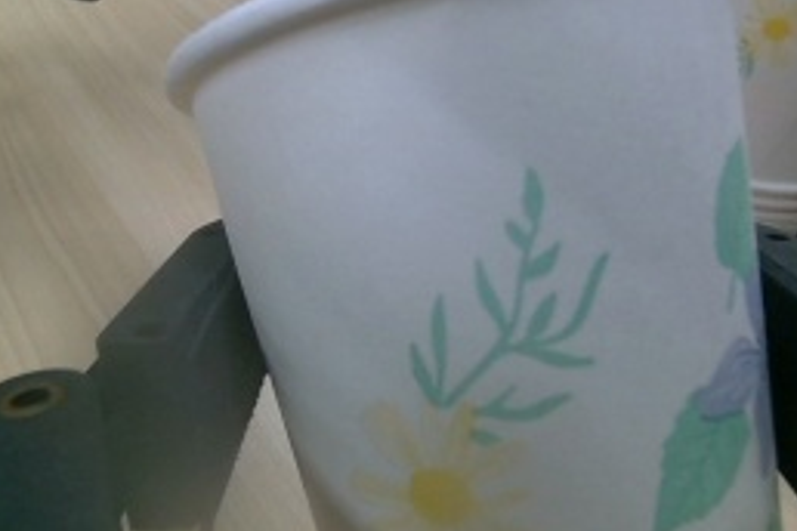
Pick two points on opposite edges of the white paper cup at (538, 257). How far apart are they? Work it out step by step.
True size: about 5.5 cm
Edges: (238, 277), (756, 244)
Size in pixels = sqrt((756 - 238)^2 + (277 - 244)^2) = 519 px
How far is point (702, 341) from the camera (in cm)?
6.4
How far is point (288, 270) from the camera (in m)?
0.066
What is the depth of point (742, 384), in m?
0.067
